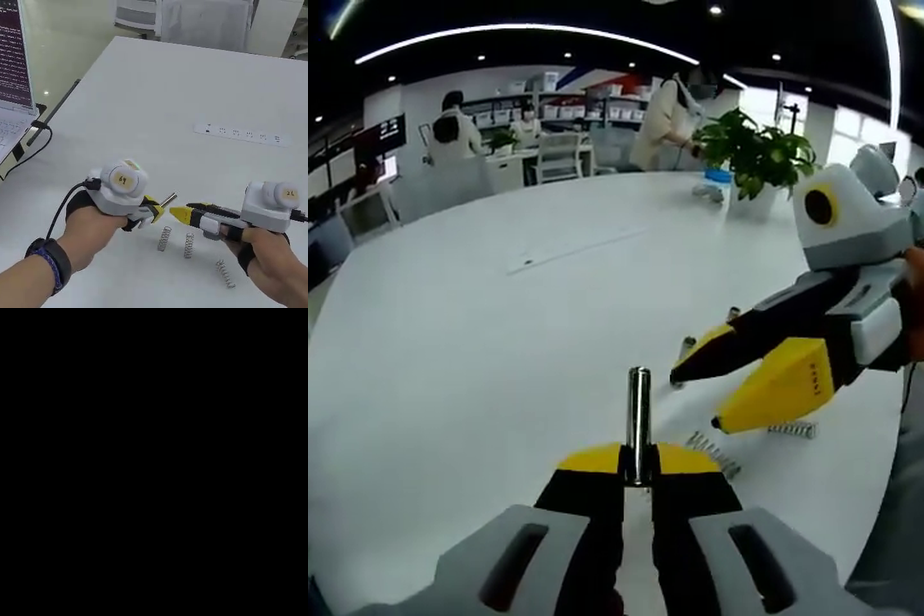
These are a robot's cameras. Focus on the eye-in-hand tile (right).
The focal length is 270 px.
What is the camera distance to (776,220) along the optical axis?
2.499 feet

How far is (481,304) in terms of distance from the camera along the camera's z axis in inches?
13.83

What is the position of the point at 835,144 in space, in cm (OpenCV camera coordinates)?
(396.0, -318.3, 311.6)

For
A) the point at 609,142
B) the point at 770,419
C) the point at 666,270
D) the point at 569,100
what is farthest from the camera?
the point at 569,100

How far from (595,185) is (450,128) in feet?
5.50

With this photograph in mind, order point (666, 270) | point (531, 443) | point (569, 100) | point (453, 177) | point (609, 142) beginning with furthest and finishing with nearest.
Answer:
point (569, 100), point (609, 142), point (453, 177), point (666, 270), point (531, 443)

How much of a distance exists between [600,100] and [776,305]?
439.1 cm

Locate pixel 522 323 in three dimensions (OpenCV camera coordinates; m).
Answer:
(-0.115, 0.017, 0.321)

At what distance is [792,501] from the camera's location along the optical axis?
0.477 ft

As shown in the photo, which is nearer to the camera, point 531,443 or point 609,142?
point 531,443

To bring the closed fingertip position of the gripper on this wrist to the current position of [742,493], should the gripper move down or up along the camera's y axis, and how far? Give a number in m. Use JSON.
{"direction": "down", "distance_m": 0.084}

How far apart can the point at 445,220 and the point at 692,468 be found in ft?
2.89

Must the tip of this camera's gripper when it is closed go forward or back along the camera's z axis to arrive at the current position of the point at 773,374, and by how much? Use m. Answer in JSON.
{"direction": "back", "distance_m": 0.030}

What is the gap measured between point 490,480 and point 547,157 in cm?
301.8

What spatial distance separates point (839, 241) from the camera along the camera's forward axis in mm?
119

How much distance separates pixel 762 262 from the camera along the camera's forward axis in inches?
18.92

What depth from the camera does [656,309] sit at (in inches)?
13.68

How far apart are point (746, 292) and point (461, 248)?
557mm

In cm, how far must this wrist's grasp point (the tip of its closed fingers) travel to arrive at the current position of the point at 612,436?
10.8

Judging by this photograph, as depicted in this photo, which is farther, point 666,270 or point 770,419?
point 666,270

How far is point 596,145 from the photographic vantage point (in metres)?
2.18

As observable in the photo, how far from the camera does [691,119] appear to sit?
1.22 metres

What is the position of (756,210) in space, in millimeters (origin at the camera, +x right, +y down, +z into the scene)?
(411, -299, 693)

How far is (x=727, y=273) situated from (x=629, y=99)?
19.006 feet

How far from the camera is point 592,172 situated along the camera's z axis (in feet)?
7.33

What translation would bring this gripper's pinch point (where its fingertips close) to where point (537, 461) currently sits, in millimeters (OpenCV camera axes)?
(-81, 59, 76)

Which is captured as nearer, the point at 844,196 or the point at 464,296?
the point at 844,196
